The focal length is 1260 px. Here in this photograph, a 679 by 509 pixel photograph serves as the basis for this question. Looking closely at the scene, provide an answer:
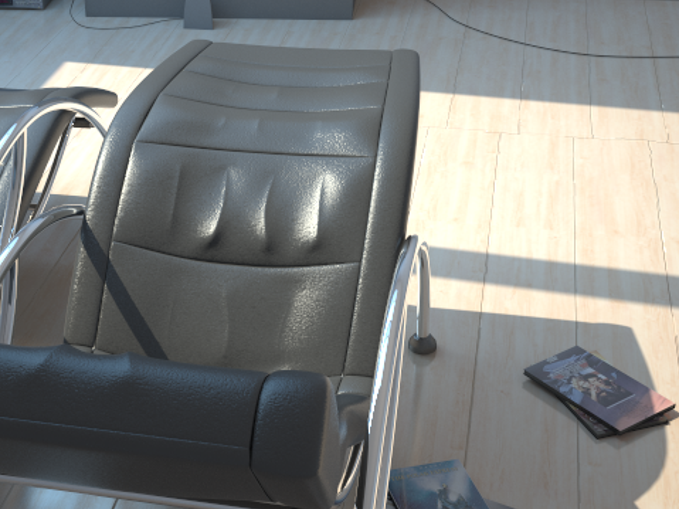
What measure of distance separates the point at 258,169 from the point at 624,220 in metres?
1.57

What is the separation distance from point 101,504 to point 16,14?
3.52m

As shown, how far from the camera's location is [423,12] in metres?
5.72

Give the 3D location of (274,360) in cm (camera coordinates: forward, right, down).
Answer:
(264, -14, 22)

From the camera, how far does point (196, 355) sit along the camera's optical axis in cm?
265

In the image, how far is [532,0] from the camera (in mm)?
5855

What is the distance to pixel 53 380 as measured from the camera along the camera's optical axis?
1.55 m

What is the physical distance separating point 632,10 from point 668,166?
1.61 meters

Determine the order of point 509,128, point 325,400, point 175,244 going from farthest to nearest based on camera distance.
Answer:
1. point 509,128
2. point 175,244
3. point 325,400

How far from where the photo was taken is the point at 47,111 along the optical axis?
3.11 metres

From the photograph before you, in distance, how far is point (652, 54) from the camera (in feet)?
17.2

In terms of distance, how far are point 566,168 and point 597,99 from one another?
2.05 feet

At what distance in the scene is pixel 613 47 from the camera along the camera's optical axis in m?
5.33

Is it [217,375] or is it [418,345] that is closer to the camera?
[217,375]

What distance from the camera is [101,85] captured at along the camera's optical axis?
16.2ft

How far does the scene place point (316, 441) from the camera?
4.90ft

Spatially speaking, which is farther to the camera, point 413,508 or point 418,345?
point 418,345

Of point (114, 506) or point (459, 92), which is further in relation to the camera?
point (459, 92)

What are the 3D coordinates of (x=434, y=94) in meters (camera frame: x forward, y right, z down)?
(4.88, 0.35, -0.61)

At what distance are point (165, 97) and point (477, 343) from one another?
3.47 feet

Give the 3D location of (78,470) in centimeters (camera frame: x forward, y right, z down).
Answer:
(163, -34, 29)

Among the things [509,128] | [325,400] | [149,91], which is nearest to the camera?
[325,400]

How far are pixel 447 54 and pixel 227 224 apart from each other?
2700 millimetres
